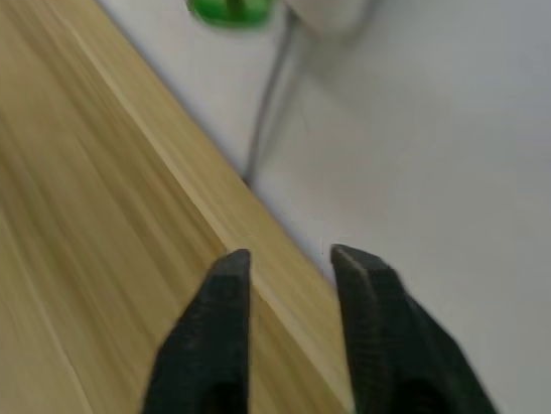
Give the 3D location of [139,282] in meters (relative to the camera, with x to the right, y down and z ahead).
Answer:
(-0.102, 0.057, 0.289)

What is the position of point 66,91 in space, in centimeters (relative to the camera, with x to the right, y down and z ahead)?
(-21.2, -11.8, 39.4)

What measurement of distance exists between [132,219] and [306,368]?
0.180 metres

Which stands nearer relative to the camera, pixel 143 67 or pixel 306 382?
pixel 306 382

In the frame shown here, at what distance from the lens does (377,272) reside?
0.081 meters

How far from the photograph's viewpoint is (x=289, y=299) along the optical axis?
31.0 cm

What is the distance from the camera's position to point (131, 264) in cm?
29.6

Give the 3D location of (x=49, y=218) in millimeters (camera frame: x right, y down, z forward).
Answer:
(-178, 9, 302)

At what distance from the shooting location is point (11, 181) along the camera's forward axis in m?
0.313

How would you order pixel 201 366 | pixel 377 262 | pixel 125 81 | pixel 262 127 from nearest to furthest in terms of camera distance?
pixel 201 366
pixel 377 262
pixel 262 127
pixel 125 81

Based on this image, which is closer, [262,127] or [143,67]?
[262,127]

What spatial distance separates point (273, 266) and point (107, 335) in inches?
5.33

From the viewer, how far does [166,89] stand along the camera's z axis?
43.2 cm

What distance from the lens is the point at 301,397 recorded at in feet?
0.873

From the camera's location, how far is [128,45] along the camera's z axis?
466mm

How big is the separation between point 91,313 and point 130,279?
0.036m

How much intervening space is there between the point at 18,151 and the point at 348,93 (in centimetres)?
28.2

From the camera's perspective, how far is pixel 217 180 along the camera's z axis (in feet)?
1.199

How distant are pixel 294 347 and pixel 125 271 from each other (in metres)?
0.138

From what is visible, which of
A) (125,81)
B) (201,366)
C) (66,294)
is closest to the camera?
(201,366)

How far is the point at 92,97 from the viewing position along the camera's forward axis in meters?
0.397

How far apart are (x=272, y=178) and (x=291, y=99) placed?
83 millimetres

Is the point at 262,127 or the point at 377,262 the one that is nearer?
the point at 377,262
